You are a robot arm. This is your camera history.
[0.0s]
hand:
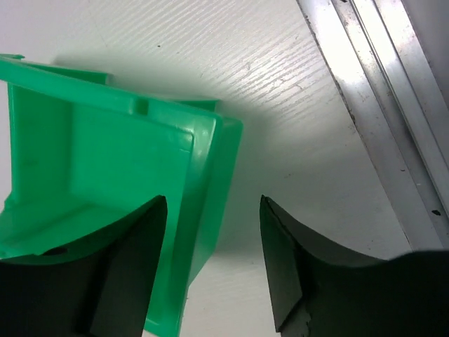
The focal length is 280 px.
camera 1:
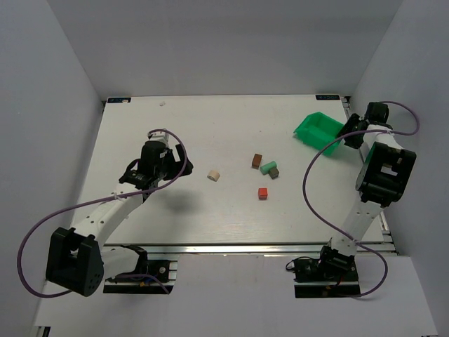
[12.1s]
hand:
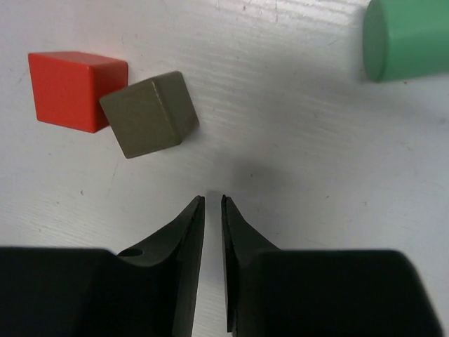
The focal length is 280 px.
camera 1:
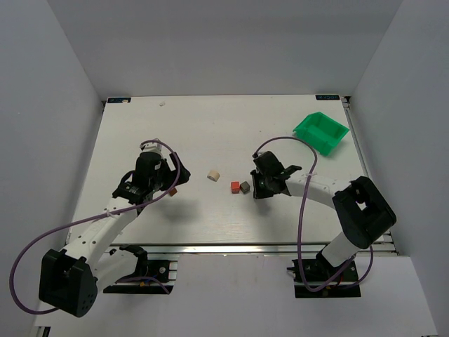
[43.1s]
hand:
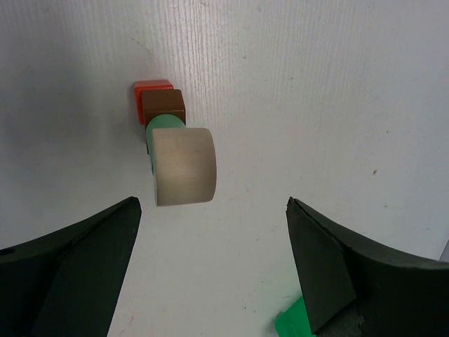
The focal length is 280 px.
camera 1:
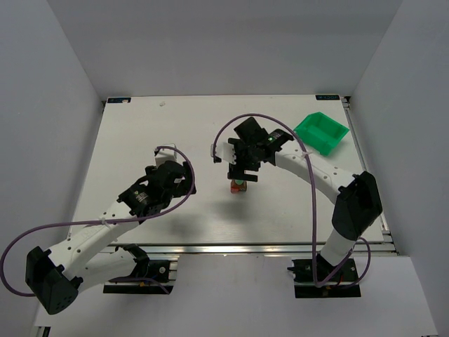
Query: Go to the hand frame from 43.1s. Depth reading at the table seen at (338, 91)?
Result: 11.5in
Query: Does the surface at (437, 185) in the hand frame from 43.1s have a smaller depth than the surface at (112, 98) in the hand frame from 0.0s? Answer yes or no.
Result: no
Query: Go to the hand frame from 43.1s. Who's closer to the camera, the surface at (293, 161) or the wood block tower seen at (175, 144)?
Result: the wood block tower seen at (175, 144)
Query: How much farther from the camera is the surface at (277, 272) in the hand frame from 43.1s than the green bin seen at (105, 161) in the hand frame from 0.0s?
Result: 6.8in
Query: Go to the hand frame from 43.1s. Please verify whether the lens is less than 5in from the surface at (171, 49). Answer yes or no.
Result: no
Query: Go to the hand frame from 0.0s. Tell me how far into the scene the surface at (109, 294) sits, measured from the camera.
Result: 3.1in
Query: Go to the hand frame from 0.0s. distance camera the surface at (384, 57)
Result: 5.8in
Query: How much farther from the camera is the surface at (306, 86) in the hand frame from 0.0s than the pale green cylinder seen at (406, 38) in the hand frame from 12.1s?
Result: 3.1in
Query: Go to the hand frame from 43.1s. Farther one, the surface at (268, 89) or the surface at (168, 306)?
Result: the surface at (168, 306)
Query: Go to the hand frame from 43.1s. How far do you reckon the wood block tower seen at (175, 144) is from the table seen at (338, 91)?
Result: 9.0in
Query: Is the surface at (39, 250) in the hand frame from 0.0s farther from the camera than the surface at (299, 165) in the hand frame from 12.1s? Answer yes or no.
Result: yes
